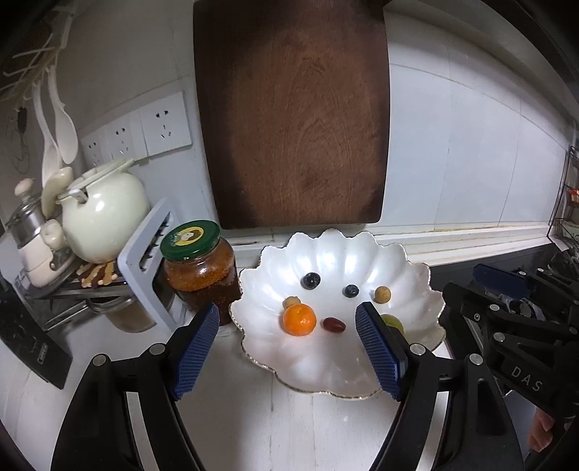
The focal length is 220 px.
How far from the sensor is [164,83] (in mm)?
237

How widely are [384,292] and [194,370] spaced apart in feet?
0.99

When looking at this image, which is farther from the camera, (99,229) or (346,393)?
(99,229)

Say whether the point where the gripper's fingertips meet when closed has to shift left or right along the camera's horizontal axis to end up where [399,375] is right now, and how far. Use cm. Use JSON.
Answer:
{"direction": "right", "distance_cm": 4.1}

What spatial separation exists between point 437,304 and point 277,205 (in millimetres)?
277

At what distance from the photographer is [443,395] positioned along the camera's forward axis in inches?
7.36

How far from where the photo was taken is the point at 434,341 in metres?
0.20

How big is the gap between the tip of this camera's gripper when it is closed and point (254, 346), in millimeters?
137

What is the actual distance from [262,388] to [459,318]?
0.33 m

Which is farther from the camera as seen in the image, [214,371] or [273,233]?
[273,233]

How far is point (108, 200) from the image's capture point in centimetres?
22.2

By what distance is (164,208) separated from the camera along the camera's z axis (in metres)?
0.32

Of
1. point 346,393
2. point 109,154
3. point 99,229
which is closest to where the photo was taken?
point 346,393

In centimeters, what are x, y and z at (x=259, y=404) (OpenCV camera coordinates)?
(-3.4, 19.4, 22.1)

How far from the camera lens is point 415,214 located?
386 mm

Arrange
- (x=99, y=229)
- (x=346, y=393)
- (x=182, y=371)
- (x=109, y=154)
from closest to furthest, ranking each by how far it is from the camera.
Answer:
(x=182, y=371) < (x=346, y=393) < (x=99, y=229) < (x=109, y=154)

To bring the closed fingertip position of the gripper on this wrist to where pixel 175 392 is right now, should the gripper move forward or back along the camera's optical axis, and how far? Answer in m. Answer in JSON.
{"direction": "back", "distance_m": 0.073}

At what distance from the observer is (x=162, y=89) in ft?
0.80

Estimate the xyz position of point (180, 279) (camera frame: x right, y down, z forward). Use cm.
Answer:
(-13.2, 4.1, 25.3)

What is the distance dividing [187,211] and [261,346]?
27.2cm

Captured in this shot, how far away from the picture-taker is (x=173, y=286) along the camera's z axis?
0.26 m

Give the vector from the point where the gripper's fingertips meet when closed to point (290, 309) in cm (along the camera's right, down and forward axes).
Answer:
(0.5, 5.0, 16.0)

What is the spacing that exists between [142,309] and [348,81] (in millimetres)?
449

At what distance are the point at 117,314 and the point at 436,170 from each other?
60.6 cm

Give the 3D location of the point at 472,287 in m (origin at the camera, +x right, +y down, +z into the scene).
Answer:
(0.121, 0.027, 0.106)

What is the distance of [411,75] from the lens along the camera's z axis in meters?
0.23

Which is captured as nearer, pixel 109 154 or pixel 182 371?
pixel 182 371
